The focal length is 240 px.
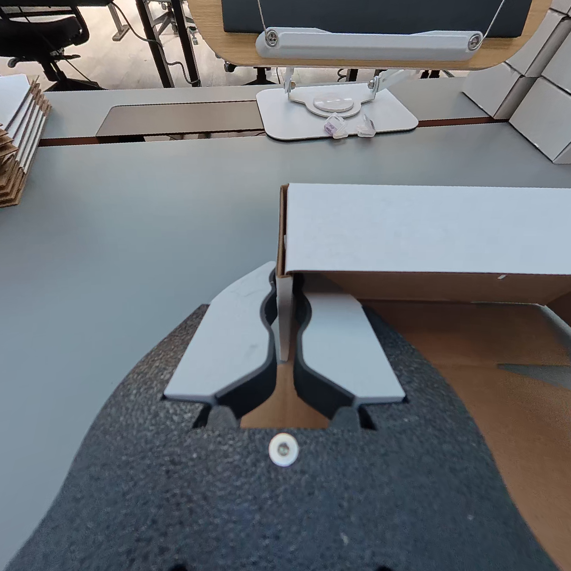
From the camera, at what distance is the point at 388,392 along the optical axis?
0.06 m

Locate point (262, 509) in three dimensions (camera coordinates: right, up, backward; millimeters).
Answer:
(-4, -39, -41)

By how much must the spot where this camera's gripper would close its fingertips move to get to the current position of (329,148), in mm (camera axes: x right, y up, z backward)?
(59, 171, -175)

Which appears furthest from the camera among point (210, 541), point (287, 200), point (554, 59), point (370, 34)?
point (554, 59)

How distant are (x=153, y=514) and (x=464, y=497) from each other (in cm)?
5.5

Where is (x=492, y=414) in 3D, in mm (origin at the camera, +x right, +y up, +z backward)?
(130, -81, -150)

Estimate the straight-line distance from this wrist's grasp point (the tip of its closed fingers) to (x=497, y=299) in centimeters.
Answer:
17.2

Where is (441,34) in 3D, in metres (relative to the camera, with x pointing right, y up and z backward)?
(0.144, 0.231, -0.221)

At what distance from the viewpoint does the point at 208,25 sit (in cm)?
22.4

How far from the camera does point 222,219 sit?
24.3 cm

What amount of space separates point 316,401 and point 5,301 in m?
0.26

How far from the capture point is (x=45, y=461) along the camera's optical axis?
0.446ft

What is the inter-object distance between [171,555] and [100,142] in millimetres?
450

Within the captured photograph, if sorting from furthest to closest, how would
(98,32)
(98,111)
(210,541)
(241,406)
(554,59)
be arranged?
(98,32) → (98,111) → (554,59) → (241,406) → (210,541)

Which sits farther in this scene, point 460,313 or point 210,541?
point 460,313

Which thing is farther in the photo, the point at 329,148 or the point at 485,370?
the point at 329,148

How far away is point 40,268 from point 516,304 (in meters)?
0.40

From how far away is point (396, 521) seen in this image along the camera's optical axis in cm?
4.0

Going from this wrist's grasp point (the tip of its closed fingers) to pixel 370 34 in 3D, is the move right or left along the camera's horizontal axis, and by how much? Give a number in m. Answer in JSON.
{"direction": "right", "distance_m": 0.078}

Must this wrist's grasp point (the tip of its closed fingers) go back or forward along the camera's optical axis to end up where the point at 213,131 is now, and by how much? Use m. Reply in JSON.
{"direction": "forward", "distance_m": 0.196}

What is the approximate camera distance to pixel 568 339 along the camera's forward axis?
17.7 centimetres

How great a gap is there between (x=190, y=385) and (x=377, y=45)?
12.36 inches

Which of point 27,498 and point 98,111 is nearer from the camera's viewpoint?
point 27,498

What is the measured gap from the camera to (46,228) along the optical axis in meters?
0.23

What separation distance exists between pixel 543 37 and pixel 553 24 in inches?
0.45

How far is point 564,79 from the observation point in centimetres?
28.4

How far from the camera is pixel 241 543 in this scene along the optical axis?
3.8 centimetres
